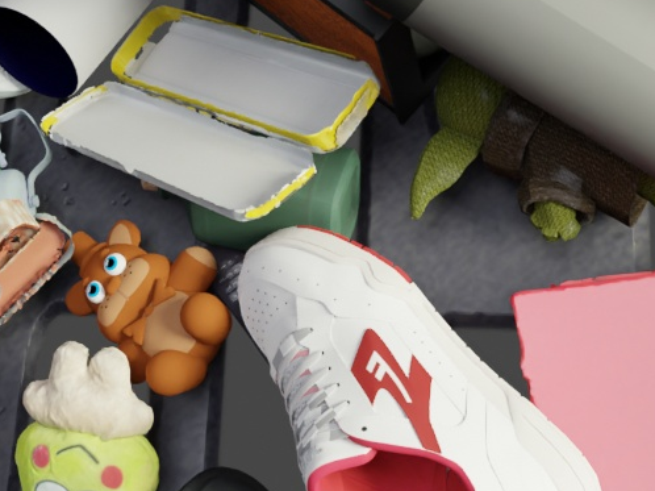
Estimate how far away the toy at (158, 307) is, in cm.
74.0
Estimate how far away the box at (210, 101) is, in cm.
73.9
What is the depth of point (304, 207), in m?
0.710
